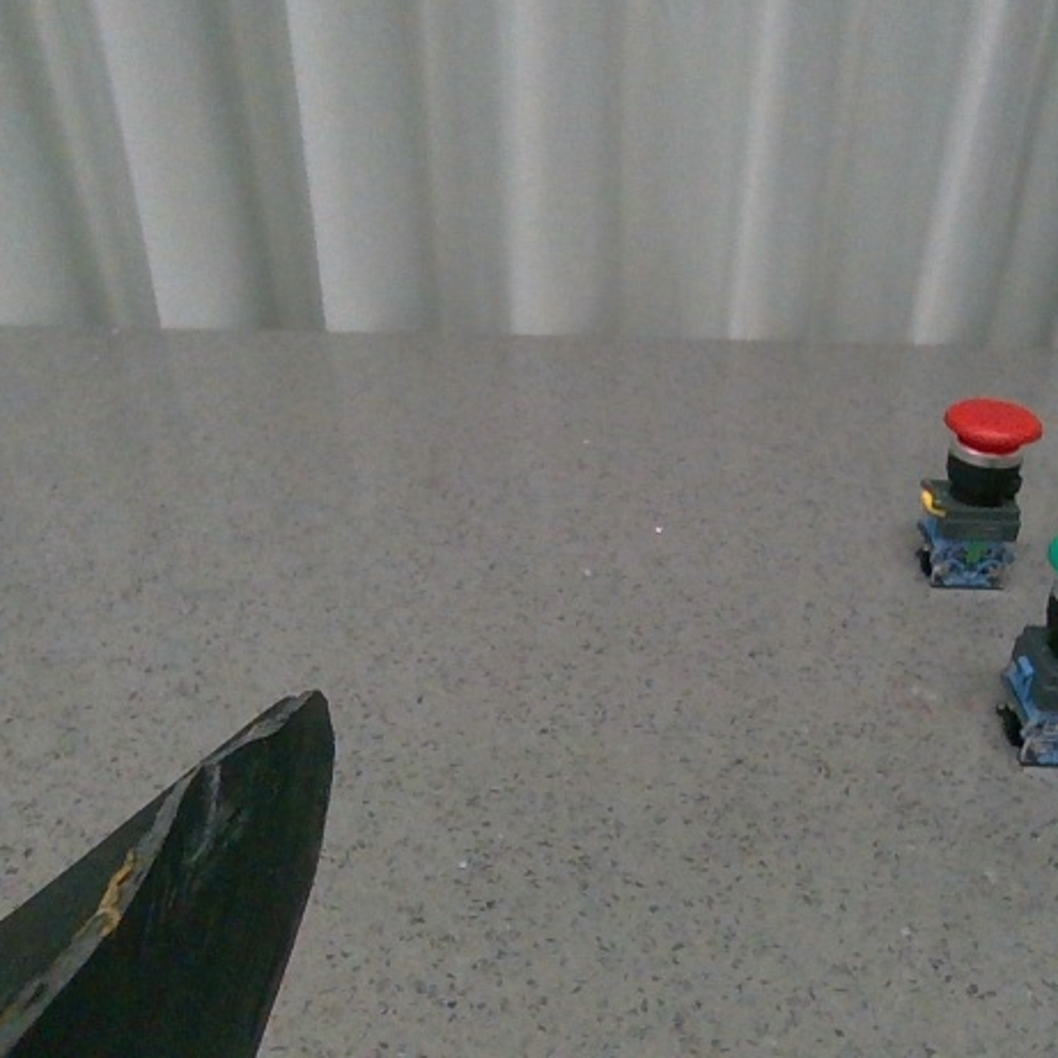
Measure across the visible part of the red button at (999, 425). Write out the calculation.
Actual size ~ 3.6 cm
Edges: (948, 425), (1040, 425)
Apparent size = 1040 - 948 = 92 px
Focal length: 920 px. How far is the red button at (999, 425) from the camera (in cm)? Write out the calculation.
Distance = focal length * actual size / apparent size = 920 * 3.6 / 92 = 36.0 cm
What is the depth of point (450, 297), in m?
0.704
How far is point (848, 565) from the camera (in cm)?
41.2
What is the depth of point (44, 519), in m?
0.437
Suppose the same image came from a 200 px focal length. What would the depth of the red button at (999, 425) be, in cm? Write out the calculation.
Distance = focal length * actual size / apparent size = 200 * 3.6 / 92 = 7.8 cm
